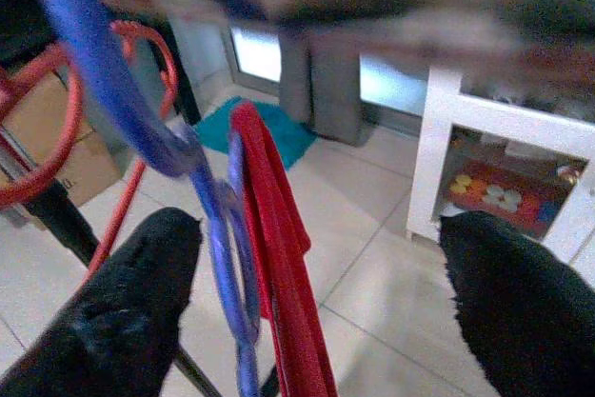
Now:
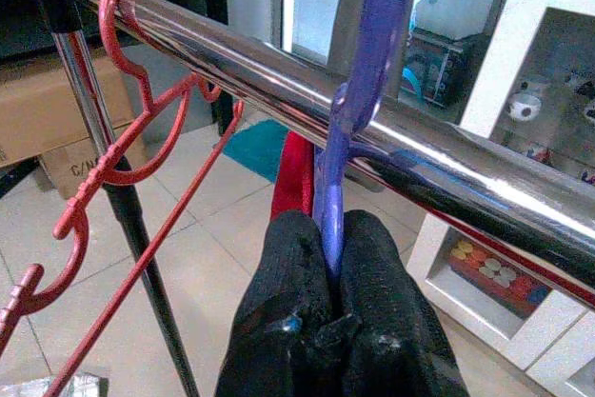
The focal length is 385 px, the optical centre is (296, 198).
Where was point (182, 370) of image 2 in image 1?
[197, 382]
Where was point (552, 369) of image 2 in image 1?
hidden
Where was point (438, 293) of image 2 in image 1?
hidden
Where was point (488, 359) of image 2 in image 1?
hidden
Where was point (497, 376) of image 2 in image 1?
hidden
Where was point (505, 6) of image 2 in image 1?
out of view
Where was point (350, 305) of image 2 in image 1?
on the gripper
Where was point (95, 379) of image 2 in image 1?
out of view
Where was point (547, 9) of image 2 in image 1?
out of view
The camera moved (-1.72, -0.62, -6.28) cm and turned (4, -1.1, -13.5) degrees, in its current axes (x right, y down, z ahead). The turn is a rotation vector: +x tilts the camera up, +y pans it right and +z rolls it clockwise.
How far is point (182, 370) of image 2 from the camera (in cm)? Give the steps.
In image 1: (197, 382)
Lens distortion: small
With the camera's turn undone = (197, 382) rotated by (-4, 1.1, 13.5) degrees = (157, 386)
Disparity in x = 157 - 182 = -25 px
Pixels from centre = 157 - 296 = -139 px
Depth = (focal length * move right - pixels from centre * move ahead) / disparity = (385 * (-1.72) - (-139) * (-6.28)) / (-25) = (-662.2 - 872.92) / (-25) = -1535.12 / (-25) = 61.4 cm
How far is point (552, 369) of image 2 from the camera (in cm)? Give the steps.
In image 1: hidden, so can't triangulate
Depth: about 82.8 cm
